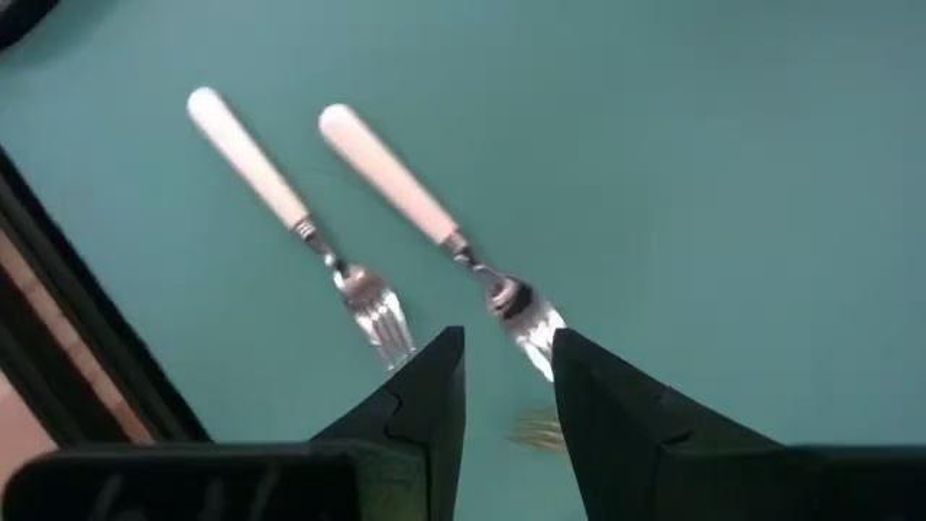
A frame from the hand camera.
Input: How far does the metal-tined fork at pixel (371, 298) sit to either side of the jaws?
A: right by 5.6 cm
B: left by 5.6 cm
Output: B: left by 5.6 cm
Input: Compute the distance along the gripper's forward axis from the finger tips to the metal-tined fork at pixel (371, 298).
A: 10.7 cm
B: 7.0 cm
Output: A: 10.7 cm
